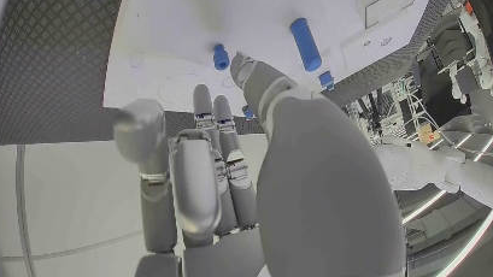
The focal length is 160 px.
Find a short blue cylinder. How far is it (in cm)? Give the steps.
Pixel: (305, 42)
Edge pixels: (296, 19), (315, 69)
Size in the image = √((315 − 296)² + (69 − 19)²) = 53 px
Physical size ≈ 4.3 cm
Depth = focal length × physical size ÷ size in the image = 160 × 4.3 ÷ 53 = 13.0 cm
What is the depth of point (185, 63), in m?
0.147
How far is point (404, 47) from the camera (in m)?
0.279
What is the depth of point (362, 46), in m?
0.222
